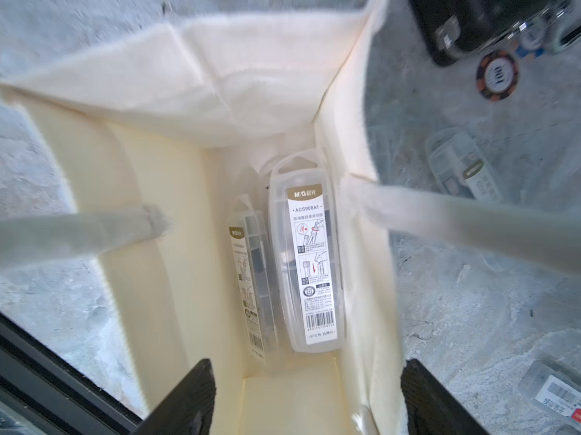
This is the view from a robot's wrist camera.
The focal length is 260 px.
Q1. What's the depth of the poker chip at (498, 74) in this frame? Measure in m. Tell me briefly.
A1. Maybe 0.241 m.

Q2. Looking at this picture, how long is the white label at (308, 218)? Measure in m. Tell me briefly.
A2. 0.109 m or so.

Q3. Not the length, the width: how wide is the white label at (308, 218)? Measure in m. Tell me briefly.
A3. Probably around 0.023 m.

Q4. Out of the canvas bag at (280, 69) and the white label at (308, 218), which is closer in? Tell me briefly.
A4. Pretty sure it's the canvas bag.

